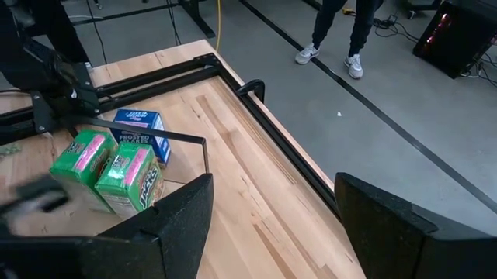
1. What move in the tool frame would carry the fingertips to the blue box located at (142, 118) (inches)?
7.7 inches to the left / 2.4 inches down / 12.3 inches forward
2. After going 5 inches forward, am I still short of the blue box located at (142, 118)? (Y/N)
Y
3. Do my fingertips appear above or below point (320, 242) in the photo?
above
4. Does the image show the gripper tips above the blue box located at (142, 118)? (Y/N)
N
